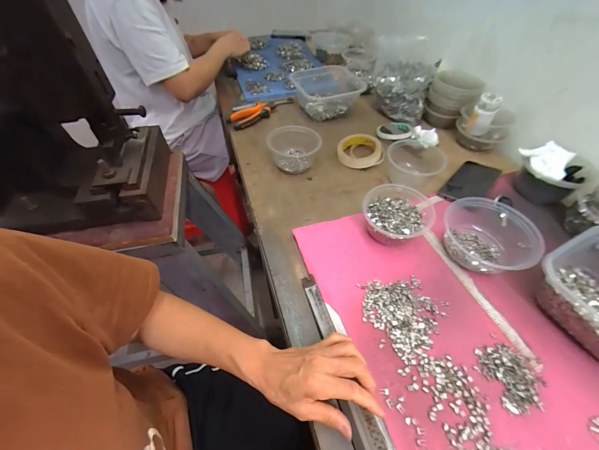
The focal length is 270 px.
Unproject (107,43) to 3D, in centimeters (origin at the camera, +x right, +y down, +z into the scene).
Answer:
(-50.3, -47.7, 69.7)

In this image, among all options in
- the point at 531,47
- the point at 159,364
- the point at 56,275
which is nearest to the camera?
the point at 56,275

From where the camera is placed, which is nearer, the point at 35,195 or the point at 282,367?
the point at 282,367

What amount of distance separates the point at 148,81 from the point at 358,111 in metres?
0.595

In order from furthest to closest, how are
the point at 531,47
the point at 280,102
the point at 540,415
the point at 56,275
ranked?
the point at 280,102, the point at 531,47, the point at 540,415, the point at 56,275

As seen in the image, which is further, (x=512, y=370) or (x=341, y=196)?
(x=341, y=196)

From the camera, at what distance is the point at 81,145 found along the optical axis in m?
0.588

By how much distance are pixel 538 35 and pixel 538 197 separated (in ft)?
1.093

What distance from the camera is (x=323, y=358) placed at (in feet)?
1.008

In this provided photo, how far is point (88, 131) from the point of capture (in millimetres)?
553

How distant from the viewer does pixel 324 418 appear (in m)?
0.297

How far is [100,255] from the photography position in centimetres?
28.2

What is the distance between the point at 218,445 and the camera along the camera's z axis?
1.509 feet

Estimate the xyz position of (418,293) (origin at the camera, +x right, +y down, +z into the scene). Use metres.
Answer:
(0.180, 0.104, 0.403)

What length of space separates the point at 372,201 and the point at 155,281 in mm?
359

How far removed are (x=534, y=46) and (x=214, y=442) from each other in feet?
3.263

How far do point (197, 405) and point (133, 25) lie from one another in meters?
0.833

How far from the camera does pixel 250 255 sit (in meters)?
1.210

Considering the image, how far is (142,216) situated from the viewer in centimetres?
54.1

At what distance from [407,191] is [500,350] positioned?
26.4cm

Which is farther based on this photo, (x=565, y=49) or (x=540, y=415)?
(x=565, y=49)

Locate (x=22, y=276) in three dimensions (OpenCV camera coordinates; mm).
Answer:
(-207, 38, 198)

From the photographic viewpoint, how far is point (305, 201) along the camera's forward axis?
53.8 cm
